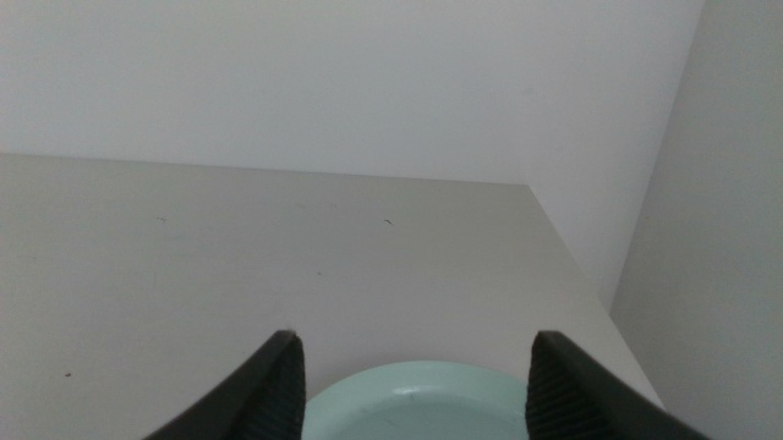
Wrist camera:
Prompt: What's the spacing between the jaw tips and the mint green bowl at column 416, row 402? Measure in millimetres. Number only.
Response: 224

